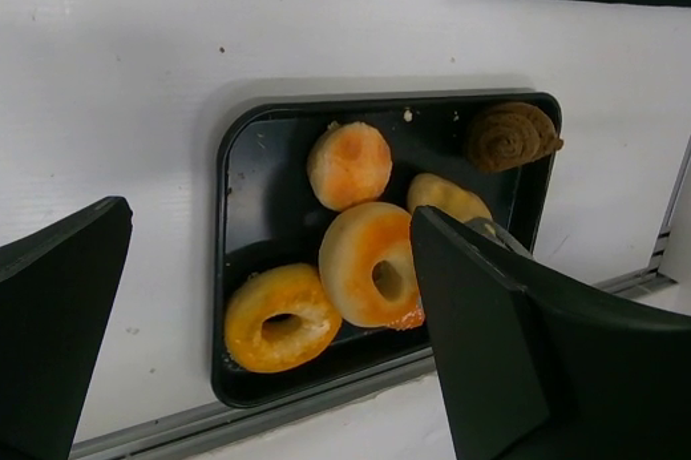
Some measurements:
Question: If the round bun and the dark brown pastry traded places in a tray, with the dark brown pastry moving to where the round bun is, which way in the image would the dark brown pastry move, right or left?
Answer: left

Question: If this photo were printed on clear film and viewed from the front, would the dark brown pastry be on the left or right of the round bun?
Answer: right

